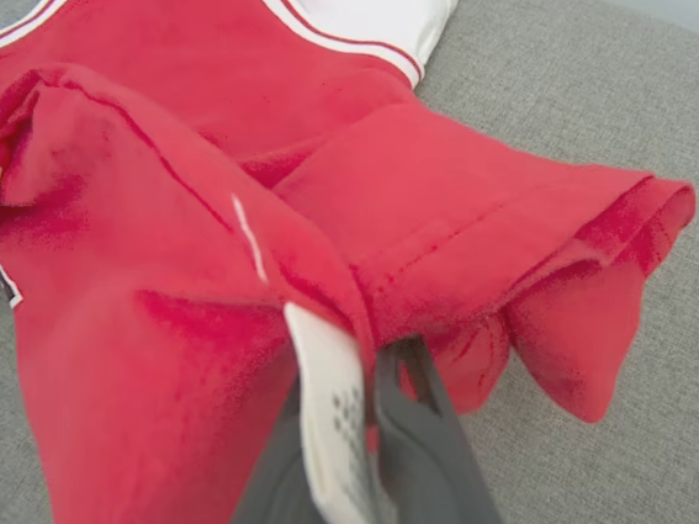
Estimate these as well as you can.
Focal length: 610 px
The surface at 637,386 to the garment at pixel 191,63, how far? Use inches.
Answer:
9.0 in.
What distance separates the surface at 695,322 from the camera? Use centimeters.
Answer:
21.8 cm.
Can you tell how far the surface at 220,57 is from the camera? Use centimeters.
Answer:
27.7 cm.
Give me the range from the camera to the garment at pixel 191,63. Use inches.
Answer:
10.9 in.
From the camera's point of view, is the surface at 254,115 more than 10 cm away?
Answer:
Yes.
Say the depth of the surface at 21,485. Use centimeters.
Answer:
20.9 cm.
